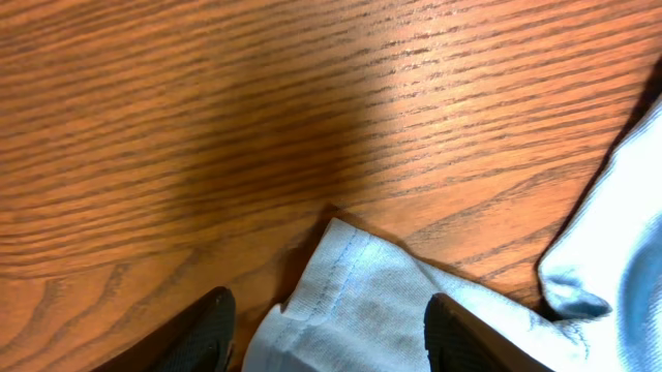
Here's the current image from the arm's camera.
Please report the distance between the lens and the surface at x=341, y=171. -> 119 mm
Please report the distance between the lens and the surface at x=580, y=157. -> 114 mm
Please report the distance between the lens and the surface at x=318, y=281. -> 129 mm
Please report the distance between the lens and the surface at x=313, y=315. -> 132 mm
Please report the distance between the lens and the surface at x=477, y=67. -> 110 mm
